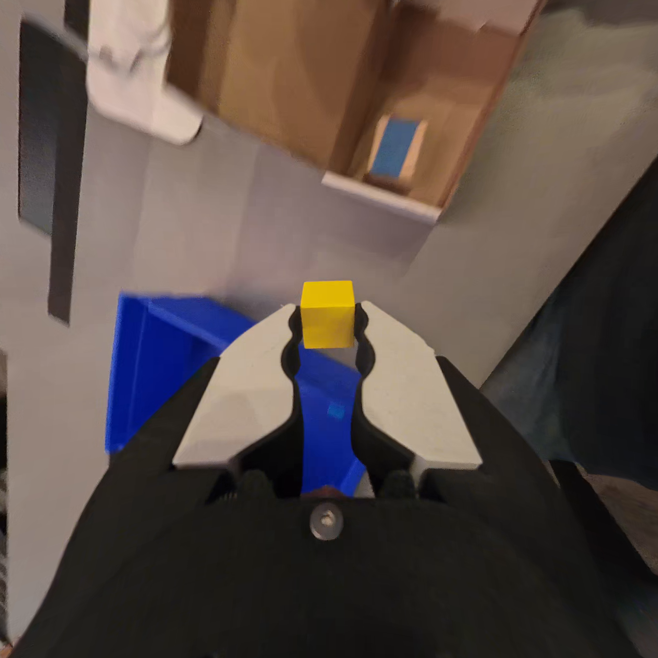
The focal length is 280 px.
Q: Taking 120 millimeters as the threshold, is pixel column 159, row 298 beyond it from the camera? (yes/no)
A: yes
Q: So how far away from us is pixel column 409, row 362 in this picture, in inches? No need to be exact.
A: In this image, the depth of pixel column 409, row 362 is roughly 4 inches.
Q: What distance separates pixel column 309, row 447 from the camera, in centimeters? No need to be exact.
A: Pixel column 309, row 447 is at a depth of 37 centimeters.
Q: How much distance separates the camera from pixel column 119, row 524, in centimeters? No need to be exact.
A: The distance from the camera to pixel column 119, row 524 is 5 centimeters.
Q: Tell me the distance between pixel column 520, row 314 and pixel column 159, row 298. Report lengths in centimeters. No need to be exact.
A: As the crow flies, pixel column 520, row 314 to pixel column 159, row 298 is 37 centimeters.
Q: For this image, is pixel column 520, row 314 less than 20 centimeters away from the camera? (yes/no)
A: no
